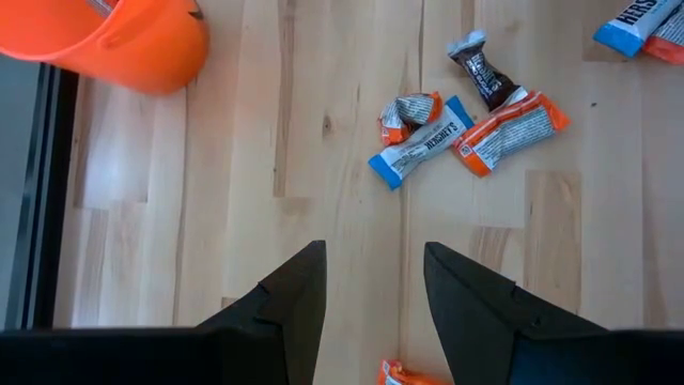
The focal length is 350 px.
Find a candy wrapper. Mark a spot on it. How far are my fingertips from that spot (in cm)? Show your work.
Where the fingertips would meet: at (377, 256), depth ≈ 11.0 cm
Candy wrapper: at (530, 121), depth ≈ 27.4 cm
Ahead = object depth - fingertip depth = 27.4 - 11.0 = 16.4 cm
Right of the fingertips ≈ 13.8 cm
Down from the fingertips ≈ -7.8 cm
Distance = sqrt(ahead^2 + right^2 + down^2) = sqrt(16.4^2 + 13.8^2 + (-7.8)^2) = 22.8 cm
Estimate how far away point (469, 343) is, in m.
0.077
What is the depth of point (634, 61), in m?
0.278
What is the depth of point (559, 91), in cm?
28.6
